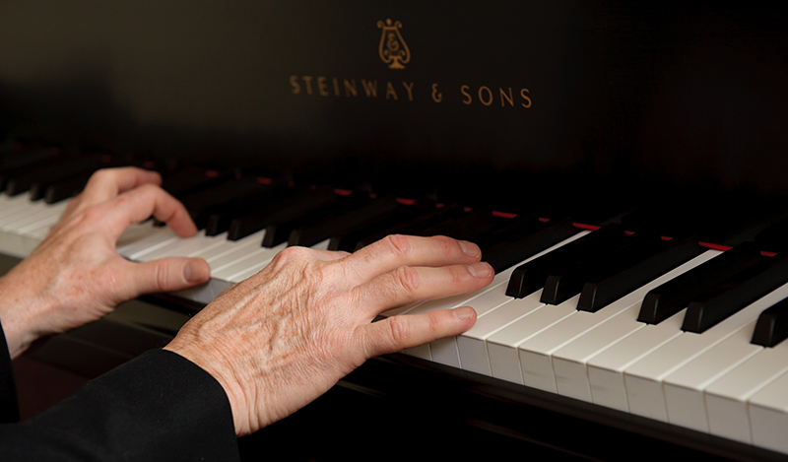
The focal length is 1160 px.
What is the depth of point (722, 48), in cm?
70.9
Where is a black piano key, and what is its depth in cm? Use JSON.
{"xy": [600, 267], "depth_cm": 70.7}
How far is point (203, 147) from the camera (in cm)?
104.4
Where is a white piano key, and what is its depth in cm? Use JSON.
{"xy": [450, 344], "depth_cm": 66.5}
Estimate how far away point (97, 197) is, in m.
0.94
